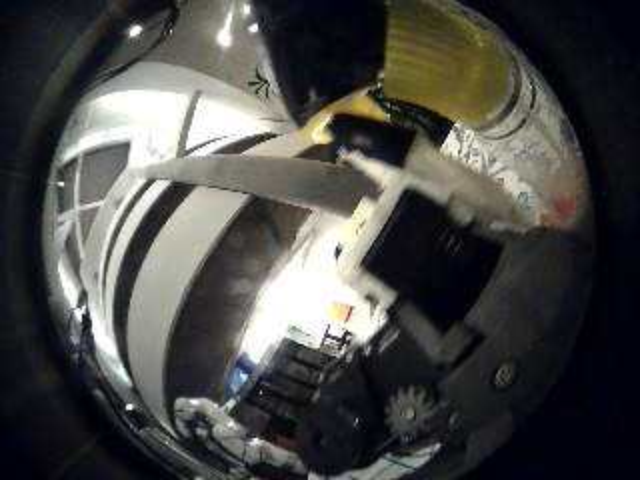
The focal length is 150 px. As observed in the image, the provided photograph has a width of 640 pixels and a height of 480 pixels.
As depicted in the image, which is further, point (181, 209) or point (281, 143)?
point (281, 143)

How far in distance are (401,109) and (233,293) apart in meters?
3.252

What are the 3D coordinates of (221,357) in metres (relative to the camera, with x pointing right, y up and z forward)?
(-1.909, -2.372, 2.145)

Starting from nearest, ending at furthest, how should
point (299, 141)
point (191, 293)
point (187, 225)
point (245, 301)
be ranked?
point (191, 293) → point (187, 225) → point (245, 301) → point (299, 141)

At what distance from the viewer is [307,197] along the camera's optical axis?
5.792 ft

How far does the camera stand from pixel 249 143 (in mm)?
4107

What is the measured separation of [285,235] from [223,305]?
5.939 ft

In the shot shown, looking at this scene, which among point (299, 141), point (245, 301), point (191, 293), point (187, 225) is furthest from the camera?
point (299, 141)

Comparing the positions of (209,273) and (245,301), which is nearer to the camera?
(209,273)

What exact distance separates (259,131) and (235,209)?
15.732ft

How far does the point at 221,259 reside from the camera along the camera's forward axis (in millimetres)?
1799

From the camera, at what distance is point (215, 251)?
1672 mm

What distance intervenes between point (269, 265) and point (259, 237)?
2.740 feet

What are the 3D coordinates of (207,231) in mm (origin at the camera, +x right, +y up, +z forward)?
(-1475, 79, 1751)

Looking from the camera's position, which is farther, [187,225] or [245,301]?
[245,301]

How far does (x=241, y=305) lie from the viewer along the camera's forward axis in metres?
2.507

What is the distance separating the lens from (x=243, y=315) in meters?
2.645

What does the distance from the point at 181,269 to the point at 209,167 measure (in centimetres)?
174.8

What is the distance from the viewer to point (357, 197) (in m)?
1.594

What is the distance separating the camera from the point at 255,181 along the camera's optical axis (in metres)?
1.906

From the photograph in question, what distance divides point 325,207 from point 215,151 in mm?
3633

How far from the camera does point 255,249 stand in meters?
2.446

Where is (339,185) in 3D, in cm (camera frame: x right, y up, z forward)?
(23.4, 57.4, 162.6)
